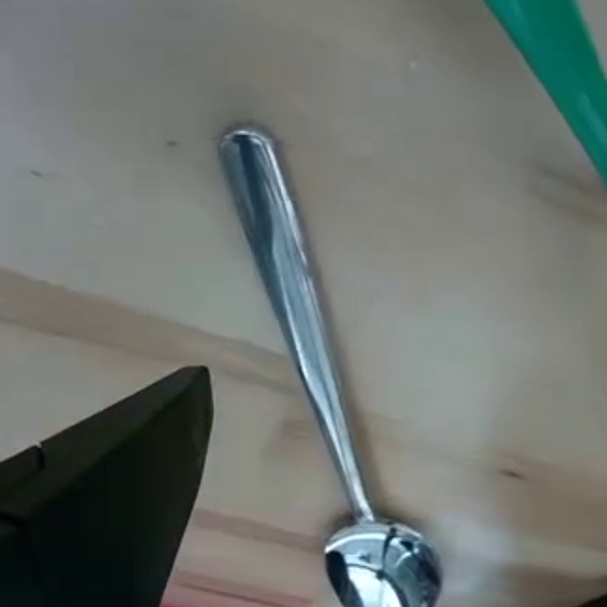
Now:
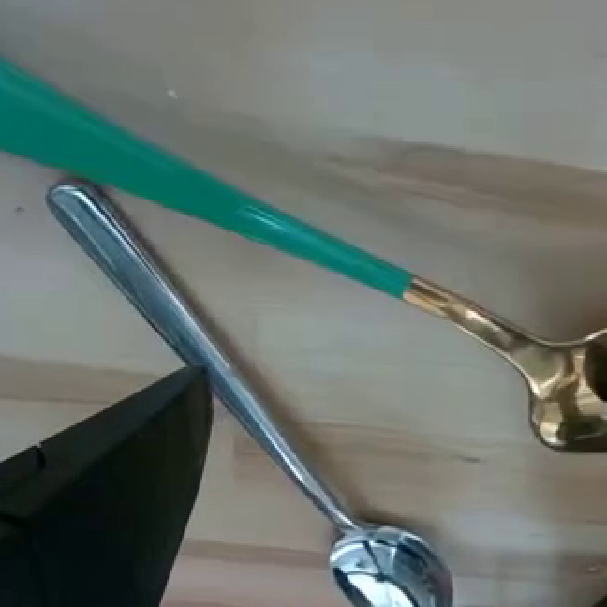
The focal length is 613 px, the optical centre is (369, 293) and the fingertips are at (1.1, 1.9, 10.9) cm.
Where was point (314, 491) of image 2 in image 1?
[348, 480]
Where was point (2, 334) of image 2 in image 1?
[84, 269]
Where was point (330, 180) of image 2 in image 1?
[529, 192]
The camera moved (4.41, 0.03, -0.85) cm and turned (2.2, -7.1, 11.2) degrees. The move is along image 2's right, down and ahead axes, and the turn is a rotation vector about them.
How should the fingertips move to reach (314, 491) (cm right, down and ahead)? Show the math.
Match in image 1: (348, 480)
Lens distortion: small
With the camera's turn undone = (348, 480) rotated by (-2.2, 7.1, -11.2) degrees = (464, 500)
Parallax in x = 464 - 314 = 150 px
Pixels from centre = 464 - 369 = 95 px
Depth = (focal length * move right - pixels from centre * move ahead) / parallax = (613 * 4.41 - 95 * (-0.85)) / 150 = (2703.33 - (-80.75)) / 150 = 2784.08 / 150 = 18.6 cm
Right of the camera = (x - centre x) * depth / focal length = (314 - 369) * 18.6 / 613 = -1.7 cm
Down from the camera = (y - centre y) * depth / focal length = (491 - 293) * 18.6 / 613 = 6.0 cm
Offset = (right, down, depth) - fingertips = (-1.7, 6.0, 18.6) - (1.1, 1.9, 10.9) = (-2.8, 4.1, 7.7) cm
Is that point where the fingertips would close? no
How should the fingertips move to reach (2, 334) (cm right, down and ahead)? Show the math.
Match in image 1: (84, 269)
Lens distortion: small
With the camera's turn undone = (84, 269) rotated by (-2.2, 7.1, -11.2) degrees = (174, 339)
Parallax in x = 174 - 2 = 172 px
Pixels from centre = 174 - 369 = -195 px
Depth = (focal length * move right - pixels from centre * move ahead) / parallax = (613 * 4.41 - (-195) * (-0.85)) / 172 = (2703.33 - 165.75) / 172 = 2537.58 / 172 = 14.8 cm
Right of the camera = (x - centre x) * depth / focal length = (2 - 369) * 14.8 / 613 = -8.9 cm
Down from the camera = (y - centre y) * depth / focal length = (334 - 293) * 14.8 / 613 = 1.0 cm
Offset = (right, down, depth) - fingertips = (-8.9, 1.0, 14.8) - (1.1, 1.9, 10.9) = (-10.0, -0.9, 3.9) cm
Is that point where the fingertips would close? no
